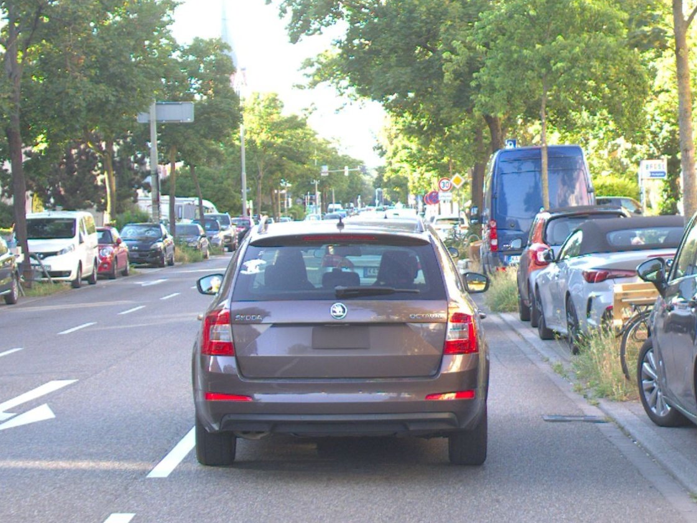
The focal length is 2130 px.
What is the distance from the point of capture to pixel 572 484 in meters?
11.9

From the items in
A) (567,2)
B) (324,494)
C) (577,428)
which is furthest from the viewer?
(567,2)

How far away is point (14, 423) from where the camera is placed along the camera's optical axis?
1540 centimetres

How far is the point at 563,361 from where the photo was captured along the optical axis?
866 inches

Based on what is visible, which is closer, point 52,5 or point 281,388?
point 281,388

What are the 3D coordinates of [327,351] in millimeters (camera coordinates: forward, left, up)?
(11434, 112, -480)

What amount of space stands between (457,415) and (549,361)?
1072cm

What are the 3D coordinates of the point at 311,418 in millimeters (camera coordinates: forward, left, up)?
(11385, 196, -829)

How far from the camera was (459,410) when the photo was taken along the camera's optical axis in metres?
11.5

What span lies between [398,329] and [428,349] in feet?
0.68

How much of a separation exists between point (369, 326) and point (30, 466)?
2.57m

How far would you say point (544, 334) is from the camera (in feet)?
86.5

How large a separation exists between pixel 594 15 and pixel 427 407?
73.8ft

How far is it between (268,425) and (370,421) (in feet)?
1.80

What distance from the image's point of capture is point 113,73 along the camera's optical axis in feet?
163

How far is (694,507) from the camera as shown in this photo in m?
11.1

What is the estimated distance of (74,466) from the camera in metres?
12.7

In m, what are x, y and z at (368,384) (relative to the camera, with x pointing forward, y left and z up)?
(11.41, -0.11, -0.66)

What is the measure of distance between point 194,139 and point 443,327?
224 ft

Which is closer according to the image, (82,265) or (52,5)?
(52,5)

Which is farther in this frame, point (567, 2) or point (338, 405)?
point (567, 2)

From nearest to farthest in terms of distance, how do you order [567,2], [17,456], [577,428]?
[17,456] → [577,428] → [567,2]

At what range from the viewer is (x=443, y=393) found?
11.4m
